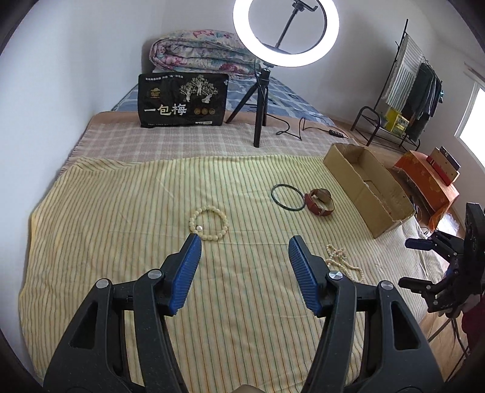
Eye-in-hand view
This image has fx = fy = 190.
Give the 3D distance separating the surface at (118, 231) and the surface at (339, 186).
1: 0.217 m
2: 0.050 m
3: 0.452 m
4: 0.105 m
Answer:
3
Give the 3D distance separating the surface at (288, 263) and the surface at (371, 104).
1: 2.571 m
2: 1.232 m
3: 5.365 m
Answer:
1
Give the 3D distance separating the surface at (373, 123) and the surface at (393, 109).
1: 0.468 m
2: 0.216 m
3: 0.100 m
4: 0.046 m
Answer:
1
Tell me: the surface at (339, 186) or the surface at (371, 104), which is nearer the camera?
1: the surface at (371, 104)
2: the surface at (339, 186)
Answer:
2
